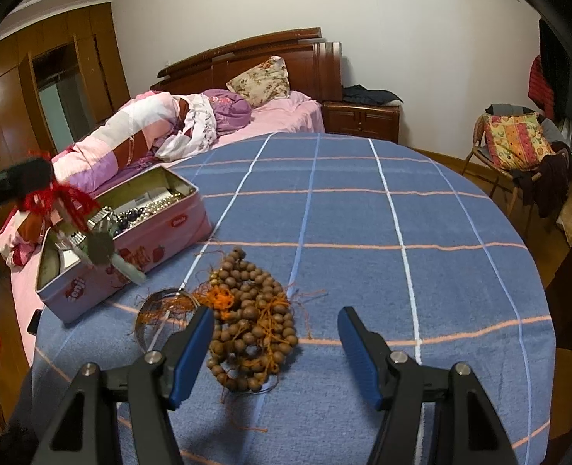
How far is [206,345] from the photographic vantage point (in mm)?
93

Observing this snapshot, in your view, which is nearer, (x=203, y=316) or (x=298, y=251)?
(x=203, y=316)

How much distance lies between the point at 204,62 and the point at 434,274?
7.901 feet

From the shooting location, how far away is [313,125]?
1348 mm

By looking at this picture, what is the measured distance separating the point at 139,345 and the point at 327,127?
5.452ft

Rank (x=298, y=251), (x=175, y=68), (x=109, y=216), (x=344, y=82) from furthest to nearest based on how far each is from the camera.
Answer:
(x=175, y=68) → (x=344, y=82) → (x=109, y=216) → (x=298, y=251)

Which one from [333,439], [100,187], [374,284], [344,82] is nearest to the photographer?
[333,439]

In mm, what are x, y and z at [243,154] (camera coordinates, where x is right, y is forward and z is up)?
(-70, 378, 131)

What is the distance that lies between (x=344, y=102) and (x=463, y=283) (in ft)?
5.413

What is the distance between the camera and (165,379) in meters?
0.060

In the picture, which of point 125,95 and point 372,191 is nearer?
point 372,191

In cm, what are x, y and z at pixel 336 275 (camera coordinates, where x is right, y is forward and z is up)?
(4.0, 17.9, -3.3)

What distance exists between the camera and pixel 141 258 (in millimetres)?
190

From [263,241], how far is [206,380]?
0.132m

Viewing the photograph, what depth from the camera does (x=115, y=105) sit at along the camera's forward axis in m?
2.136

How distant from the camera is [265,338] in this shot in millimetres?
129

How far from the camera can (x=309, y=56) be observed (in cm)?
137.5

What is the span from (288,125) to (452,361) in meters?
1.208

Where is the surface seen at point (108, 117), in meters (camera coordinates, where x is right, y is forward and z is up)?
(-2.165, 2.087, 1.501)

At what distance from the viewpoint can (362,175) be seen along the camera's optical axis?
0.290m

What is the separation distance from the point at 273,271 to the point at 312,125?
1336 mm

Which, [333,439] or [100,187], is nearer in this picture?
[333,439]

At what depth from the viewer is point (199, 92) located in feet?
5.950
